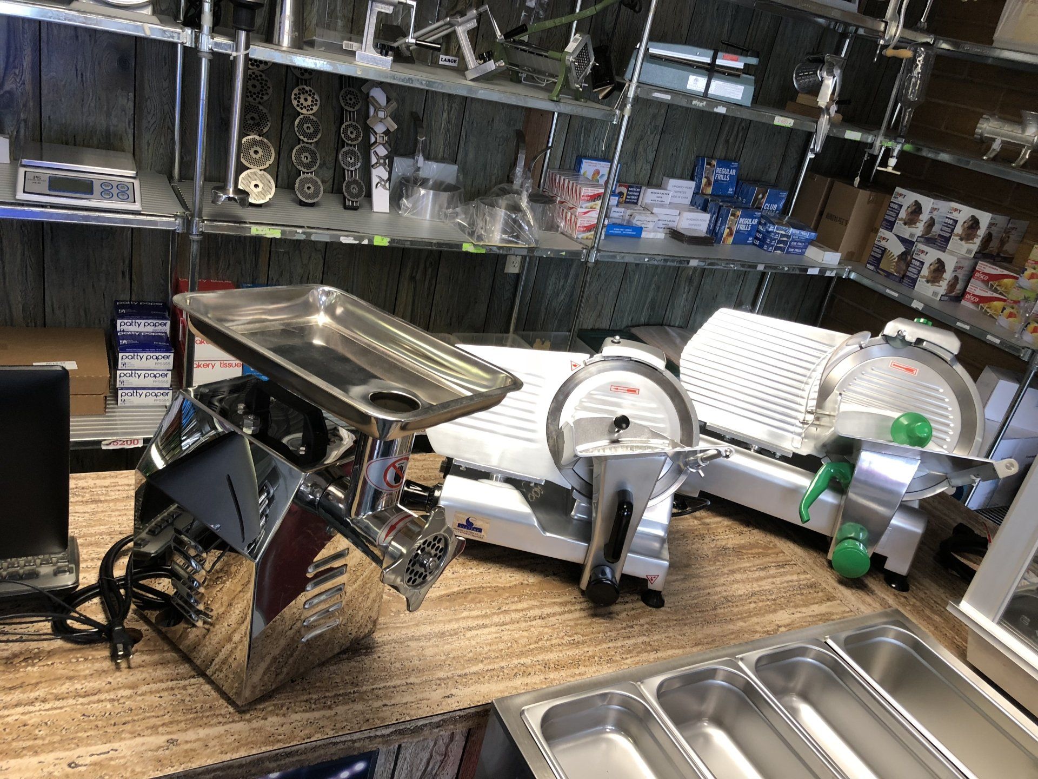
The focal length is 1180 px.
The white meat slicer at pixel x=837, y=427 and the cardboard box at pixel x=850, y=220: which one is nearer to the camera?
white meat slicer
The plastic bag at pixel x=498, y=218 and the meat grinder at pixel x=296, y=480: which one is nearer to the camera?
meat grinder
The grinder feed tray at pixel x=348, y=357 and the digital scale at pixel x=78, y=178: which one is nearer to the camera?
grinder feed tray
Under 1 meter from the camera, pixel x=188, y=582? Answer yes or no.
No
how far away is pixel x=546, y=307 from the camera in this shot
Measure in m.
3.210
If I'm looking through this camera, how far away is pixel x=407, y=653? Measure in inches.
61.6
